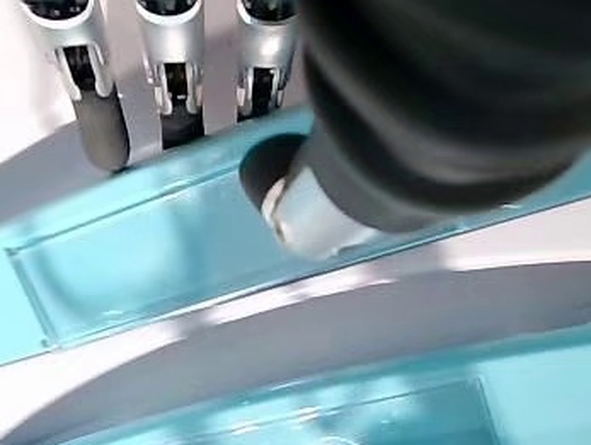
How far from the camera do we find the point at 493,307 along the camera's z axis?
0.126m

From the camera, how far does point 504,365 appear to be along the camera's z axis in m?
0.115

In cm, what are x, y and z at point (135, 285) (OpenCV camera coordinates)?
(-4.1, 1.6, 12.7)

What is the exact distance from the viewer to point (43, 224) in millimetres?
124

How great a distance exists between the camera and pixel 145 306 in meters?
0.128

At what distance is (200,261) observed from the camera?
0.125 m

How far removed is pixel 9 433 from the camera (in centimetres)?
14.5

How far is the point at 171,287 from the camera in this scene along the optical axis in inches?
5.03

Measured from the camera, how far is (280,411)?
0.403ft

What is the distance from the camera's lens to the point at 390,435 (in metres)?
0.122
